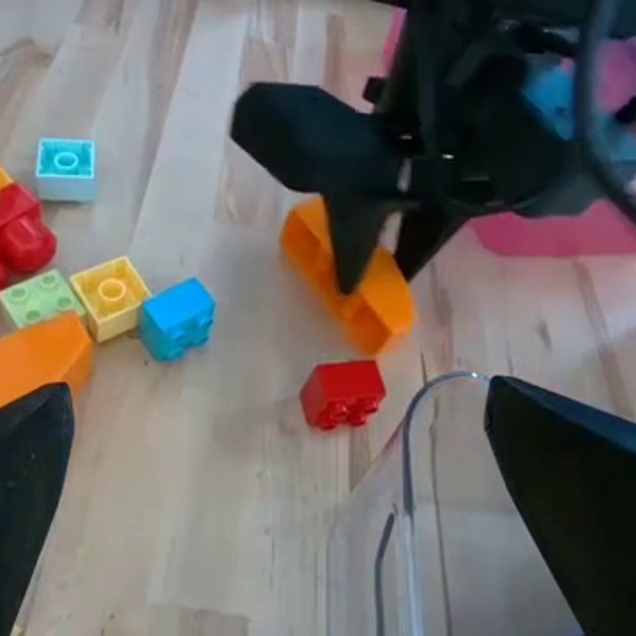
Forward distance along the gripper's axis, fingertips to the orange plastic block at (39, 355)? 0.135 meters
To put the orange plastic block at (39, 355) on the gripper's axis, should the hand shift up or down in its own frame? Down
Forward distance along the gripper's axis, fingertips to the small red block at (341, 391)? 0.147 meters
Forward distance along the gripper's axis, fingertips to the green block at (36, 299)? 0.170 meters
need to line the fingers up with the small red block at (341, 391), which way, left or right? Right
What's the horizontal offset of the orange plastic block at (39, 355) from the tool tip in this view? Left 0.099 meters
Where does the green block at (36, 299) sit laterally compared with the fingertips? Left 0.110 meters
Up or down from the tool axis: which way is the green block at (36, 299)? Down
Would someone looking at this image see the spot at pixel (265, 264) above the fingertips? Yes
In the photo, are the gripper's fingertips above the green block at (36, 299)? No
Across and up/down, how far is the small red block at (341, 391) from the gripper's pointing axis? Right 0.037 meters; down 0.073 meters
